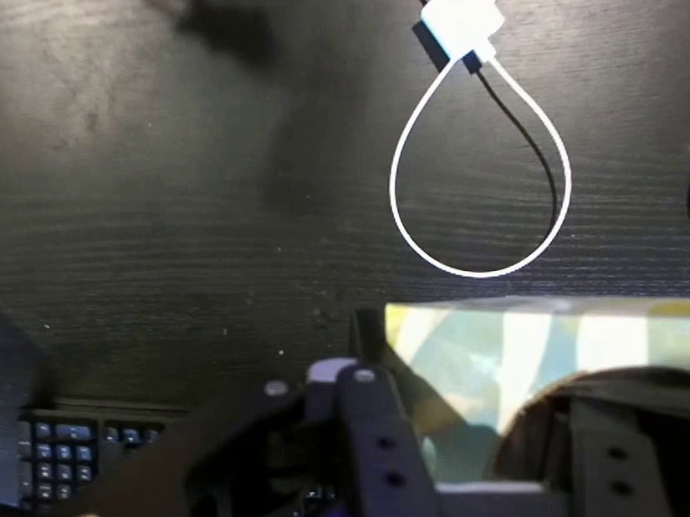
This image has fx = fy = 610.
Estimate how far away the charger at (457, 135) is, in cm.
46.7
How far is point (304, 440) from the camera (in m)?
0.13
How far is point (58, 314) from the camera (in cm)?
56.8
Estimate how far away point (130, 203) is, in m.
0.54
